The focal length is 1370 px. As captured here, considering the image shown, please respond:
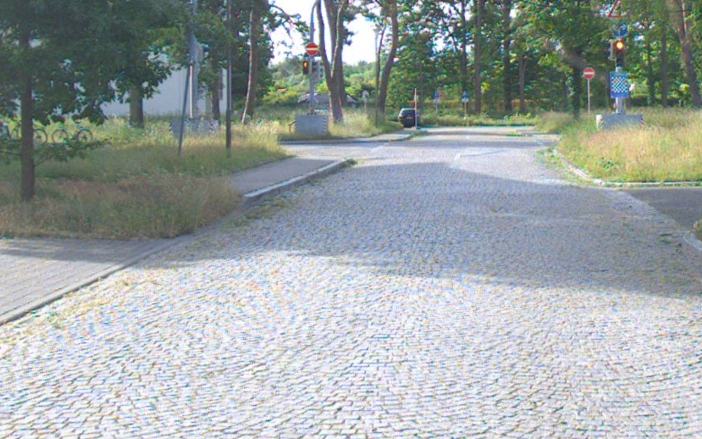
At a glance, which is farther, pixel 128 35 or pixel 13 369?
pixel 128 35

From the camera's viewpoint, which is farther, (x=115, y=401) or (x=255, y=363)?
(x=255, y=363)

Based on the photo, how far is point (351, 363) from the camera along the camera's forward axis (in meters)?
8.33

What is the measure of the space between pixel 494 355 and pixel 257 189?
55.1 ft

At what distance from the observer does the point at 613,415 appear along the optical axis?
687 cm

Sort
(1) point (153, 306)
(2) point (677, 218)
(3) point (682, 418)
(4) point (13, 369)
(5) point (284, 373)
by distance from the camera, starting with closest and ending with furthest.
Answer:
(3) point (682, 418) → (5) point (284, 373) → (4) point (13, 369) → (1) point (153, 306) → (2) point (677, 218)

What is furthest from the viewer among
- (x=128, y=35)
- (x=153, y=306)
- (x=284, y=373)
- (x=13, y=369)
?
(x=128, y=35)

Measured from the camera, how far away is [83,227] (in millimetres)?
17950

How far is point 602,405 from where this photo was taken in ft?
23.4

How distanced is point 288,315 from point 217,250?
18.6 ft

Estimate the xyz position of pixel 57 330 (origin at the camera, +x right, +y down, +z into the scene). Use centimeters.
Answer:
(-211, 75, 1032)

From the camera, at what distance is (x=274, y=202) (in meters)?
23.7

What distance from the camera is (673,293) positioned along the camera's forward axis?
11.4 metres

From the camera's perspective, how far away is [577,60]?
7535 centimetres

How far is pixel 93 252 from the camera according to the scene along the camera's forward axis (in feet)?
53.1

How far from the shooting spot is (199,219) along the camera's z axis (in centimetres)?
1848

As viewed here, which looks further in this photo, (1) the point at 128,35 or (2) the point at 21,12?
(1) the point at 128,35

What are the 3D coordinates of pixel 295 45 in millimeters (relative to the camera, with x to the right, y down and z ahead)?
(-2660, -8030, 66428)

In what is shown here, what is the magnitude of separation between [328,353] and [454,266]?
4.51 meters

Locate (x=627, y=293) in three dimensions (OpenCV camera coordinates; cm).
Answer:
(230, 60, 1136)

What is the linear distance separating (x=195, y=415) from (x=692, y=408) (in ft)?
8.36

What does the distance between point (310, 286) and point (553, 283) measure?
2102mm

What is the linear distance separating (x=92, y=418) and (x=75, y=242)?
10.1 m
